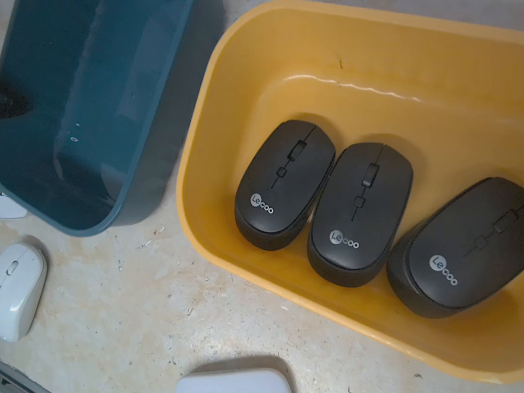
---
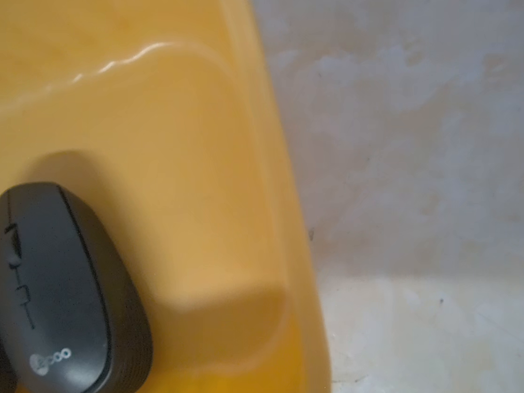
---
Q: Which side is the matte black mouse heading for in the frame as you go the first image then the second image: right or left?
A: Left
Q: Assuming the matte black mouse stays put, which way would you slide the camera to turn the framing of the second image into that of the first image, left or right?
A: Left
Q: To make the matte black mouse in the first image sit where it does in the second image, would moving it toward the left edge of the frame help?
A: Yes
